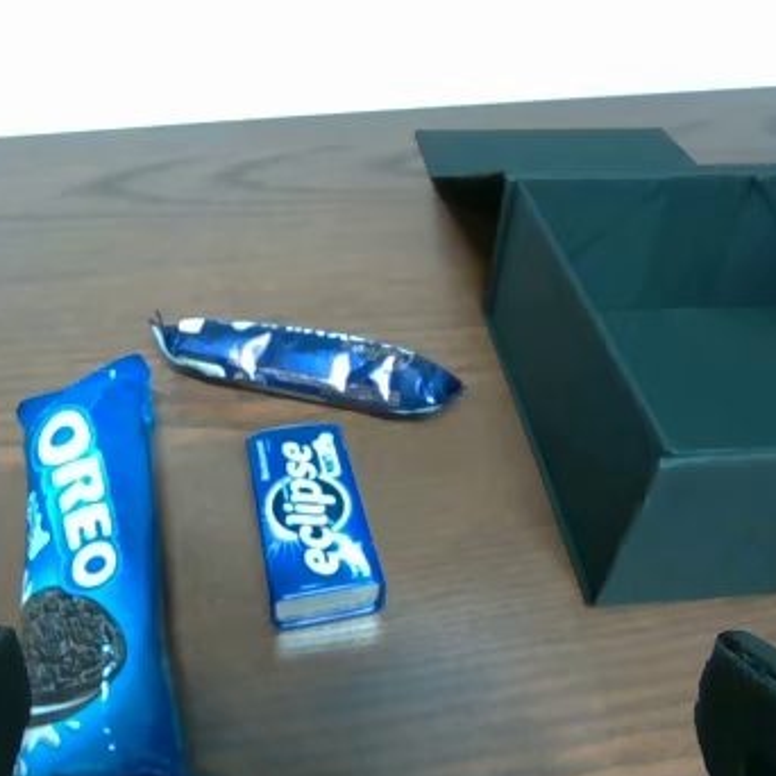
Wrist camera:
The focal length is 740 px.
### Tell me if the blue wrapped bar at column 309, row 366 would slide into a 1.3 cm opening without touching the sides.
No

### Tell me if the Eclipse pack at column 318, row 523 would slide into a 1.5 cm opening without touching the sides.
No

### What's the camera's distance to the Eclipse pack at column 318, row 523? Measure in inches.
~10.3 in

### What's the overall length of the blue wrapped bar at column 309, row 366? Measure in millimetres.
~141 mm

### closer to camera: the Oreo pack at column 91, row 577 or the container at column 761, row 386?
The Oreo pack

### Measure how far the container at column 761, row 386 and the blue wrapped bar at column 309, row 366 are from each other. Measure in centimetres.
~21.9 cm

